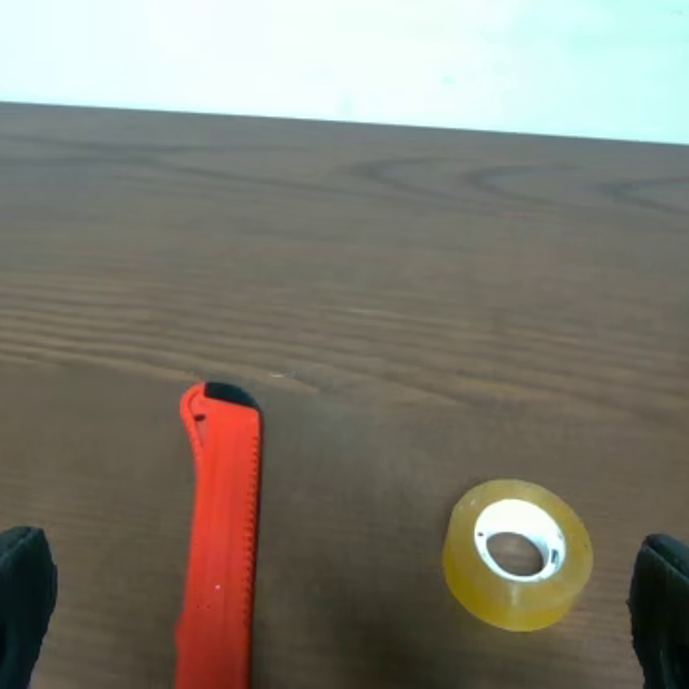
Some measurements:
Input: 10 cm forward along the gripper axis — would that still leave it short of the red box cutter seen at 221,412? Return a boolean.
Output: true
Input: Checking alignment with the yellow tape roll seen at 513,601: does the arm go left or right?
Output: right
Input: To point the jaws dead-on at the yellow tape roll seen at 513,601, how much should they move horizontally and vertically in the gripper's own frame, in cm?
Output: right by 6.4 cm; down by 10.8 cm
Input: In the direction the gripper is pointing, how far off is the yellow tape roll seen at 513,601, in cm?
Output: 8.9 cm
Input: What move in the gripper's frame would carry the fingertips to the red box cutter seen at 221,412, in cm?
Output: left by 5.3 cm; down by 7.9 cm; forward by 16.9 cm
